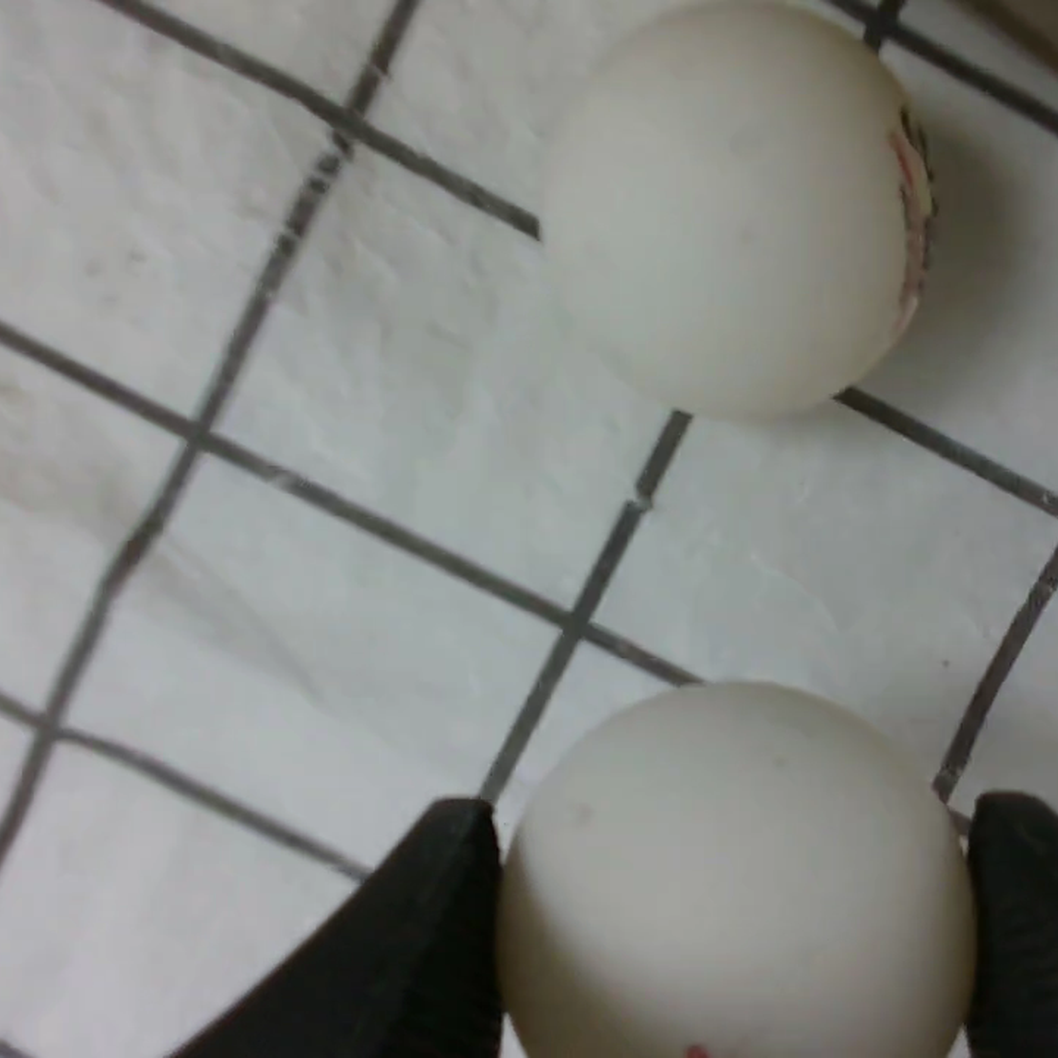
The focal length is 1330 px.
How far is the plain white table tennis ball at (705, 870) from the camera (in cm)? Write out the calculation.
Physical span ≈ 3.7 cm
Endpoints: (504, 870), (966, 870)
Span in the image = 966 - 504 = 462 px
Distance = focal length · physical span / span in the image = 1330 · 3.7 / 462 = 10.7 cm
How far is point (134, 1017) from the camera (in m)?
0.157
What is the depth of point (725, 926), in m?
0.097
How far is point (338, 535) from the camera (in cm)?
15.5
